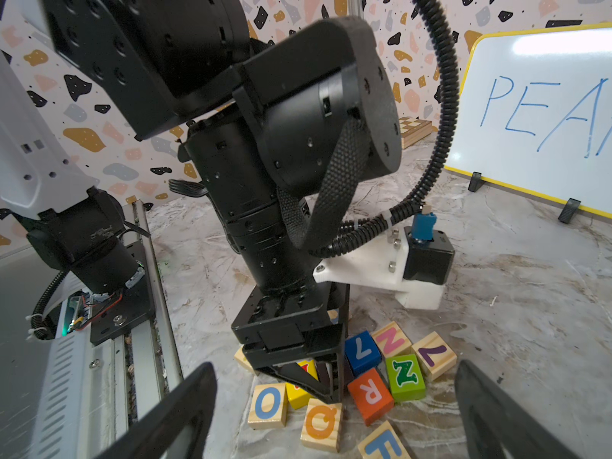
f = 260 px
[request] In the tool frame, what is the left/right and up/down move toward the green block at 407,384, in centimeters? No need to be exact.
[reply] It's 6 centimeters to the right and 12 centimeters down.
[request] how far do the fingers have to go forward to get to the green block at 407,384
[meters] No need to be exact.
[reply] The green block at 407,384: 0.08 meters.
